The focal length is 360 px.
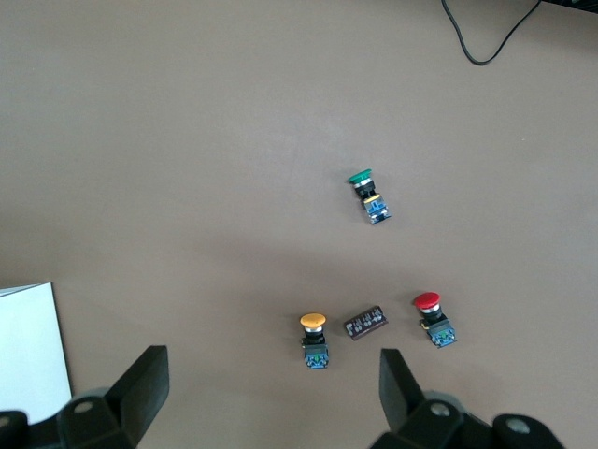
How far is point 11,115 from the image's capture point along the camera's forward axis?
22.42 inches

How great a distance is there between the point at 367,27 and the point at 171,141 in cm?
34.6

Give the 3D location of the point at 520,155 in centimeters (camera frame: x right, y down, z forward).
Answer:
(33.4, -10.7, 54.6)

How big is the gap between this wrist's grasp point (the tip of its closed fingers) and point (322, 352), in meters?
0.415

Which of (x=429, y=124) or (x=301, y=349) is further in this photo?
(x=301, y=349)

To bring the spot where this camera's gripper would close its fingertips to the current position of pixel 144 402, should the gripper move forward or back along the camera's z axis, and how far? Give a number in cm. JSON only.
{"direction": "back", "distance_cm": 3.7}

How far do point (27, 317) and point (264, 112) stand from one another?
1.526 ft

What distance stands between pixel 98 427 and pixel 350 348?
523 millimetres

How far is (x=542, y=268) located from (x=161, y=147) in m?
0.626

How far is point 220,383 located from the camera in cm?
59.7

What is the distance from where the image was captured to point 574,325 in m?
0.566

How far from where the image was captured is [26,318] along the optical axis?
524 millimetres

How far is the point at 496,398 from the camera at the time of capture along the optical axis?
581 millimetres

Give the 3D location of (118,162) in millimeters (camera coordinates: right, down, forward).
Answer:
(-290, -101, 570)

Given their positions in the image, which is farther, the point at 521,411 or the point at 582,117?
the point at 521,411

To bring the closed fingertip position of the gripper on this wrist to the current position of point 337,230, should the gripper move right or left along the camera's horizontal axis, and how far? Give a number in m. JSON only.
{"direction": "right", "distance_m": 0.068}

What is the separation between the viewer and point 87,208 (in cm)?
57.9

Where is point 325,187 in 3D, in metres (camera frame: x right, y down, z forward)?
(0.038, -0.060, 0.562)

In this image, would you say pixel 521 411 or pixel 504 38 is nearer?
pixel 504 38

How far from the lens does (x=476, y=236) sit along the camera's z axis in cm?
56.0

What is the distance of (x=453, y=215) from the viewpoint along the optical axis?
55.9 cm

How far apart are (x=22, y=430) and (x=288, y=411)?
55.7 centimetres

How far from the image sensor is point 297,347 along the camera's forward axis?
0.586 m

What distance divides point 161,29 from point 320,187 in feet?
1.128

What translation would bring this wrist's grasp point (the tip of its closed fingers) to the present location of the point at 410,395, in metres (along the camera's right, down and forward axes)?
(0.045, -0.006, -0.050)
